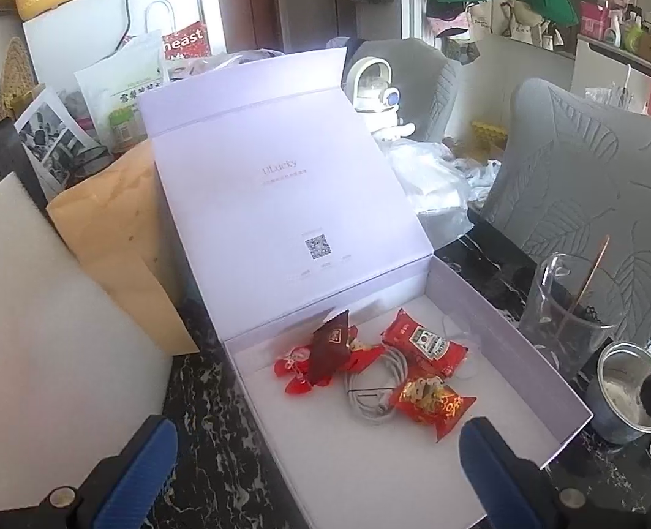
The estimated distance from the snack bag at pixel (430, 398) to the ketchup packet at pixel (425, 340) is 6 cm.
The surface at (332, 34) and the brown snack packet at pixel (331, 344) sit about 326 cm from each other.
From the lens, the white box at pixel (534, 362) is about 27 cm away.
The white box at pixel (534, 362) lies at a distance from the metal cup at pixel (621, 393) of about 13 cm.
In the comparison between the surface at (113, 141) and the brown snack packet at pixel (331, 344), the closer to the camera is the brown snack packet at pixel (331, 344).
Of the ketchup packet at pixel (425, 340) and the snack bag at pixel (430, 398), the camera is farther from the ketchup packet.
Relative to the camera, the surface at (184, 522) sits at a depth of 23 cm.
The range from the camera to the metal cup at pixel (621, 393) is 28 cm.
